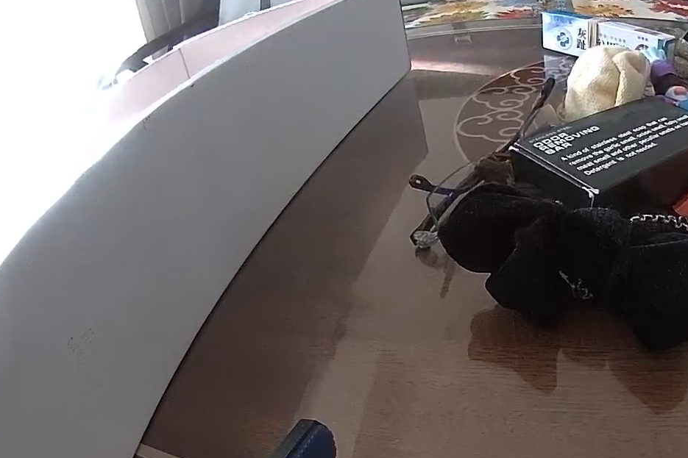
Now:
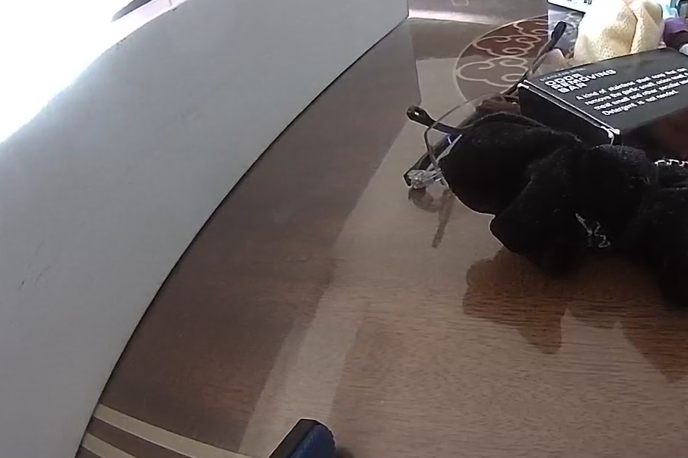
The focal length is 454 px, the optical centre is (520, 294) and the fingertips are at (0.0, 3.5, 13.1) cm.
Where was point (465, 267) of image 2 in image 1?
[468, 318]
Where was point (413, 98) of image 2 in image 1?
[419, 153]
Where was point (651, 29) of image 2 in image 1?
[634, 80]
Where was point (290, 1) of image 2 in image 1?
[295, 69]
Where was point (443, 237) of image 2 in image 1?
[449, 288]
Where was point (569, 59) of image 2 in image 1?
[559, 113]
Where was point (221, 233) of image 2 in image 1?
[246, 291]
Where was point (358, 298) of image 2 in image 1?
[374, 350]
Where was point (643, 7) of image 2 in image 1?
[625, 59]
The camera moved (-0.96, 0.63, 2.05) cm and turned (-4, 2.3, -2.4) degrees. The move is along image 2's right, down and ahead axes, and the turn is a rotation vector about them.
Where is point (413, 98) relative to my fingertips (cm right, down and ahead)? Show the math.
Match in image 1: (419, 153)
Lens distortion: too large to triangulate
Depth by eye ≈ 24.4 cm
Right of the camera ≈ -6.3 cm
Down from the camera ≈ -11.6 cm
From the fingertips = (right, down, depth) − fingertips = (-6.3, -11.6, 24.4) − (0.0, 3.5, 13.1) = (-6.3, -15.1, 11.3) cm
Between the fingers? no
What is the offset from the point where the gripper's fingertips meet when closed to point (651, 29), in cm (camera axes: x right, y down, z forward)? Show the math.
Match in image 1: (634, 80)
Lens distortion: too large to triangulate
Depth by eye ≈ 20.7 cm
Right of the camera ≈ 7.0 cm
Down from the camera ≈ -14.3 cm
From the fingertips = (right, down, depth) − fingertips = (7.0, -14.3, 20.7) − (0.0, 3.5, 13.1) = (7.0, -17.8, 7.6) cm
Between the fingers? no
